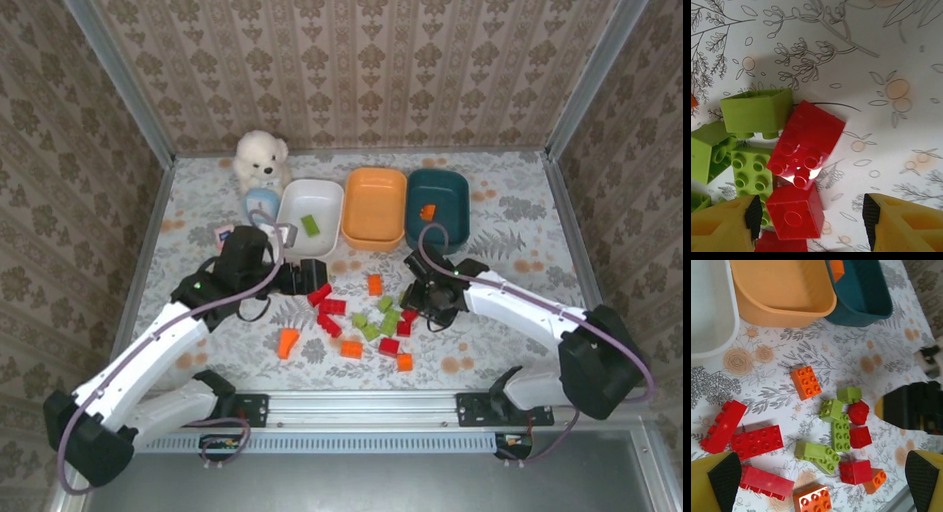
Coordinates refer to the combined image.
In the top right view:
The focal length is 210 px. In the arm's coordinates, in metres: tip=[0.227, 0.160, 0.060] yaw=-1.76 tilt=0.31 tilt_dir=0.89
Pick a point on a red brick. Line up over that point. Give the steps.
Red brick: at (795, 213)
Going straight down, the gripper lands at: (831, 156)
Offset right in the picture ≈ -0.019 m
Offset up in the picture ≈ -0.032 m
Picture right, in the arm's axes = (cos(yaw), sin(yaw)) = (cos(-1.76), sin(-1.76)) = (-0.188, -0.982)
Picture up, in the arm's axes = (-sin(yaw), cos(yaw)) = (0.982, -0.188)
Move = offset right × picture right + offset up × picture up = -0.019 × (-0.188, -0.982) + (-0.032) × (0.982, -0.188) = (-0.028, 0.025) m
New position = tip + move = (0.227, 0.160) + (-0.028, 0.025) = (0.199, 0.185) m
Distance to move = √((-0.028)² + 0.025²) = 0.038 m
Already lined up (within 0.02 m)? 0.038 ≥ 0.02, so no
